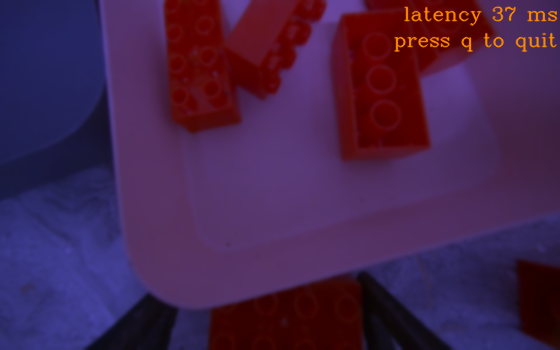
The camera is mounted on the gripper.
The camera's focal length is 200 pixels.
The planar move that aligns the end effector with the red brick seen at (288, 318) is 1.0 cm to the right and 0.0 cm down.
